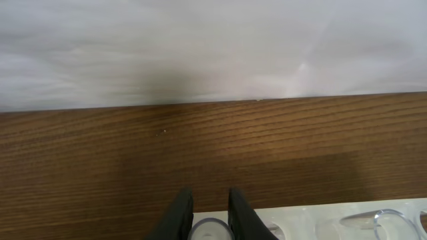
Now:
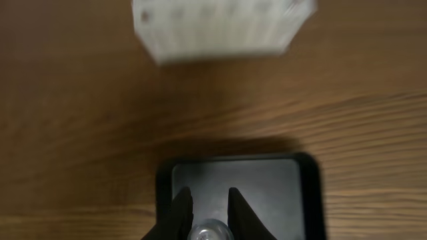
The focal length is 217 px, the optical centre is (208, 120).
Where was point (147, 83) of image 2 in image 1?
out of view
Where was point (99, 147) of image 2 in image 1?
out of view
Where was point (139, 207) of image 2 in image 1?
out of view
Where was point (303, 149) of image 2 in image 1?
out of view
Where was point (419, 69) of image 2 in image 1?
out of view
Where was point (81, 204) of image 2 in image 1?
out of view
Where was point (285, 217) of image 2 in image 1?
out of view
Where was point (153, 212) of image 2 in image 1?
out of view
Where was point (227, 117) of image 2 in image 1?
out of view
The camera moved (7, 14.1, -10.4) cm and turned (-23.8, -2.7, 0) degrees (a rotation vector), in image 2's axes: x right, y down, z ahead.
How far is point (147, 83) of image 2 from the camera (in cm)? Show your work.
Same point in image 1: out of view, so can't triangulate
Depth by eye ≈ 30.8 cm
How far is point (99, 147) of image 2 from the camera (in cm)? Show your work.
Same point in image 1: out of view, so can't triangulate
Depth by eye ≈ 29.4 cm
